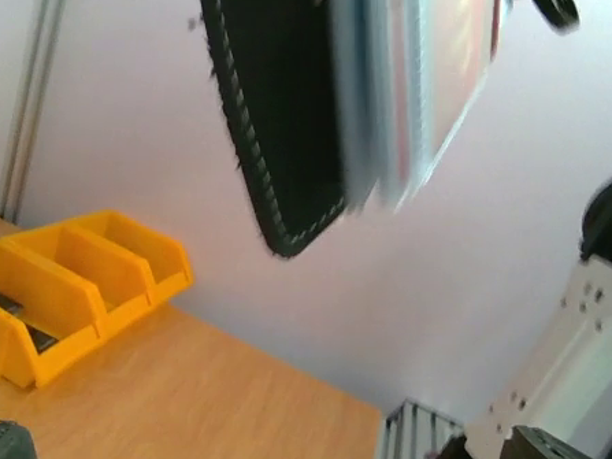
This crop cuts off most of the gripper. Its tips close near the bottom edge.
Question: From the hand camera, give the holder @ <274, 106>'s vertical offset from the gripper centerline. (in centimetres) Answer in JSON. Use signs: + is up.
Answer: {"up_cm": 5.8}

Question: depth of the holder @ <274, 106>
(in centimetres) Answer in JSON.
Answer: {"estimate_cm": 8.6}

